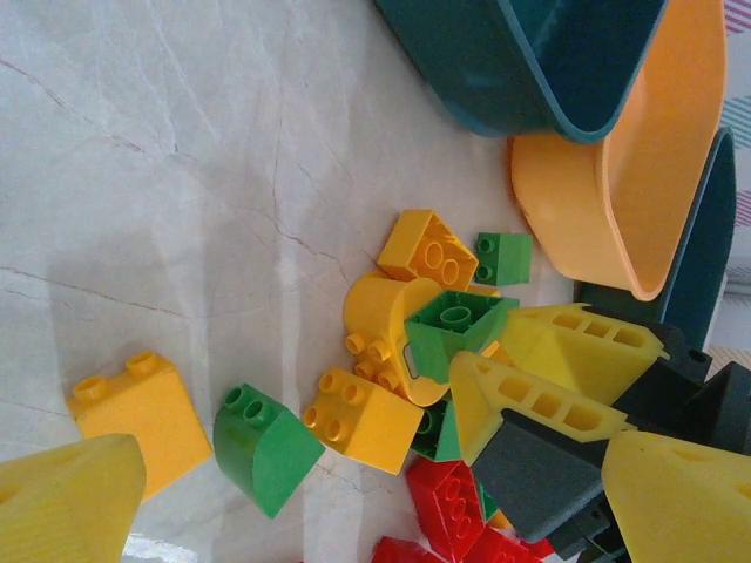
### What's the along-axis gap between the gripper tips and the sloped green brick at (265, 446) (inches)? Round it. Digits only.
2

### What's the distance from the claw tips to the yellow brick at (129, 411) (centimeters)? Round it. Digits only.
9

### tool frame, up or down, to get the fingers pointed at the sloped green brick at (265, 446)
down

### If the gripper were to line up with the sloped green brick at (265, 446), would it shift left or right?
left

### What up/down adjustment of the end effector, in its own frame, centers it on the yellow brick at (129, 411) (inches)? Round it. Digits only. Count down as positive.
1

